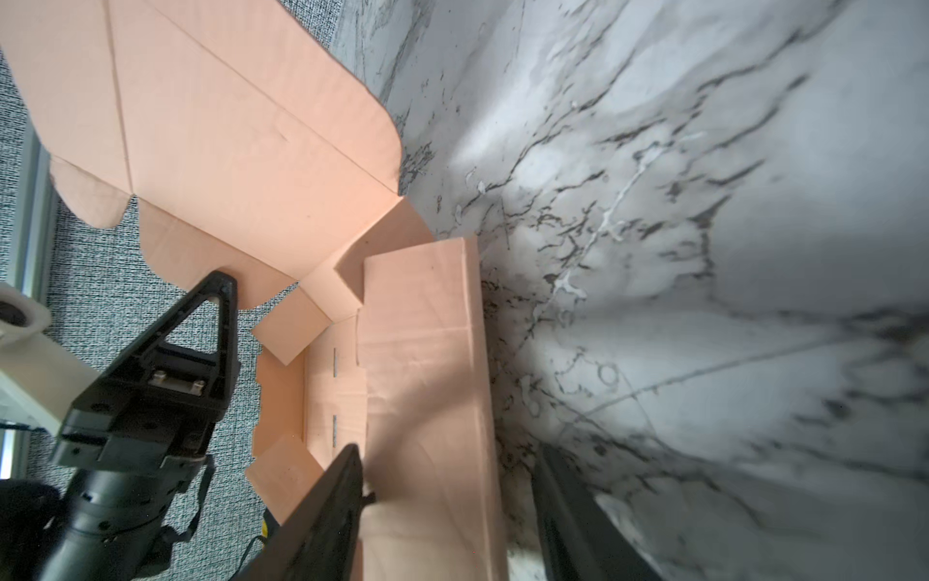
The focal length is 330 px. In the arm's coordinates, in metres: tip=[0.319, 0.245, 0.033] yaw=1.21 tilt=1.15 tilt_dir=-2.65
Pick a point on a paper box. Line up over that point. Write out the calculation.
Paper box: pixel (191, 105)
Going straight down, the gripper lands at: (454, 467)
Gap right in the picture ≈ -0.036 m
Gap up in the picture ≈ 0.104 m
Picture right, in the arm's axes = (cos(yaw), sin(yaw)) = (cos(1.21), sin(1.21)) = (0.353, 0.936)
Picture up, in the arm's axes = (-sin(yaw), cos(yaw)) = (-0.936, 0.353)
Move = gap right × picture right + gap up × picture up = -0.036 × (0.353, 0.936) + 0.104 × (-0.936, 0.353) = (-0.110, 0.003) m
New position = tip + move = (0.319, 0.245) + (-0.110, 0.003) = (0.209, 0.248) m
Length of the move = √((-0.110)² + 0.003²) = 0.110 m
Lined up before moving (within 0.02 m)? 0.110 ≥ 0.02, so no
